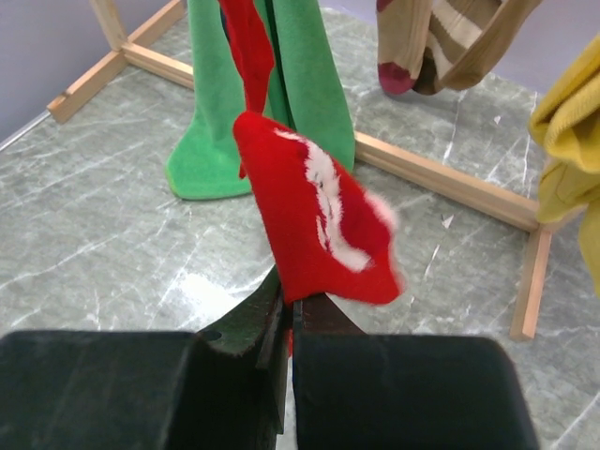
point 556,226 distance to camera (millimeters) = 390
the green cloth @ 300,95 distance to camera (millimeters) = 366
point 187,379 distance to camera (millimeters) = 33
